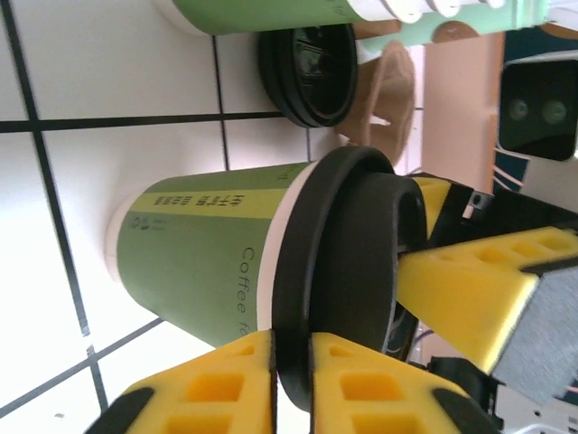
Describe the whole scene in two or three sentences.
A green paper coffee cup with a black lid lies in view over a white surface with dark grid lines, with yellow and black gripper parts around the lid. Another black lid and more green items are nearby. The background on the right is cluttered and includes a black device.
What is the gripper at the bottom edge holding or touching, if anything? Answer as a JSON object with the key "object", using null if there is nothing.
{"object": "black lid on the green paper cup"}
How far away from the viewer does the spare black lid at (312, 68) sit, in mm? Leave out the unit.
254
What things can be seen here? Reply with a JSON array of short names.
["green paper cup with black lid", "loose black lid", "another green item", "brown item", "yellow and black gripper parts", "black device", "white surface with dark grid lines"]
